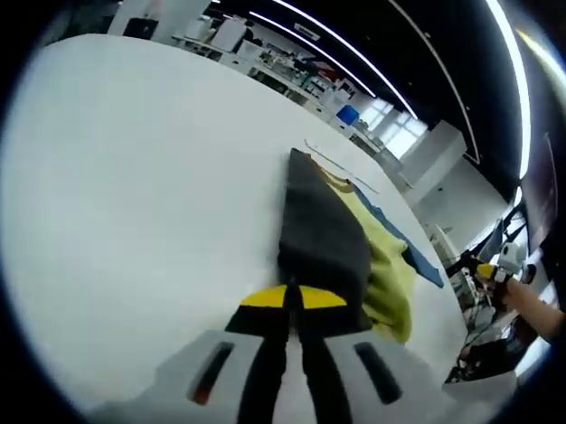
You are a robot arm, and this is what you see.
Question: does the surface at (238, 258) sit further than 10 centimetres away from the lens
A) No B) Yes
Answer: B) Yes

Question: does the surface at (297, 116) sit further than 100 centimetres away from the lens
A) Yes B) No
Answer: B) No

Question: does the surface at (440, 189) sit further than 740 centimetres away from the lens
A) Yes B) No
Answer: B) No

Question: does the surface at (307, 129) sit further than 80 centimetres away from the lens
A) Yes B) No
Answer: B) No

Question: does the surface at (249, 52) sit further than 400 centimetres away from the lens
A) No B) Yes
Answer: A) No

Question: does the surface at (297, 147) sit further than 96 centimetres away from the lens
A) No B) Yes
Answer: A) No

Question: How much distance separates the camera from the surface at (355, 156)?
A) 43.5 centimetres B) 76.3 centimetres C) 24.8 centimetres D) 133.8 centimetres
Answer: B) 76.3 centimetres

Question: Distance between the surface at (249, 52) and the surface at (355, 156) please
A) 328.1 centimetres B) 193.7 centimetres
Answer: B) 193.7 centimetres

